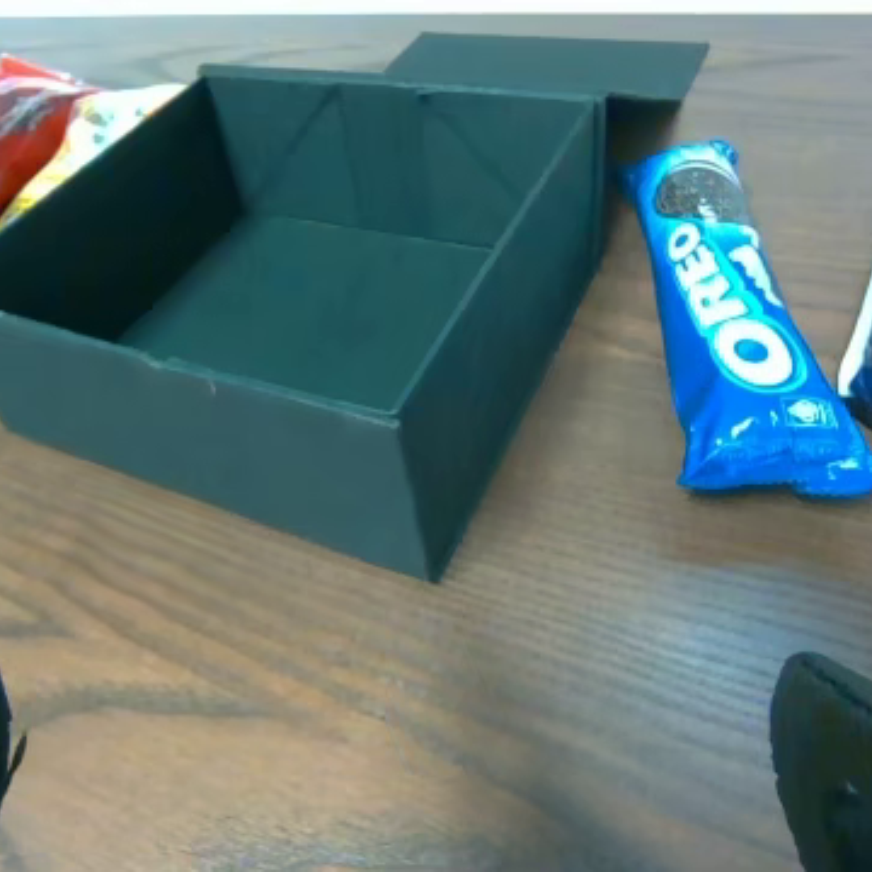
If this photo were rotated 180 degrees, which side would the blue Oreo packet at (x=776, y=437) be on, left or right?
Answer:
left
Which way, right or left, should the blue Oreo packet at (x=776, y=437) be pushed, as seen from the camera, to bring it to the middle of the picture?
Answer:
left
